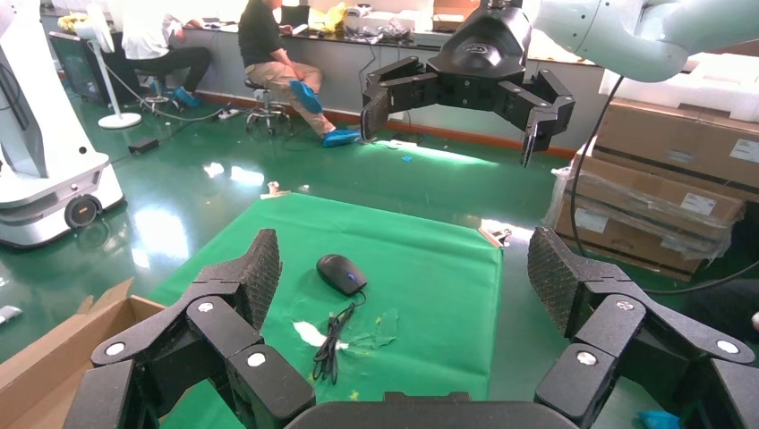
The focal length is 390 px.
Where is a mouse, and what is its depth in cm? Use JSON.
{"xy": [340, 272], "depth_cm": 74.2}
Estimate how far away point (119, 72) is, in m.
3.261
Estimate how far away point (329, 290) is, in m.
0.725
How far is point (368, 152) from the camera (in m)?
3.050
